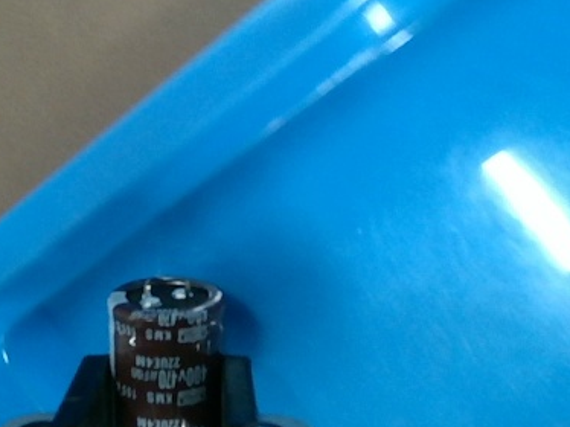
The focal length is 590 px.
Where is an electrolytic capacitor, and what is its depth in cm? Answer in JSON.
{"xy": [162, 340], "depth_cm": 13.7}
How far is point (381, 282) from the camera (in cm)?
15.7
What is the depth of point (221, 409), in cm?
14.7
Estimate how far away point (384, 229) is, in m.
0.154
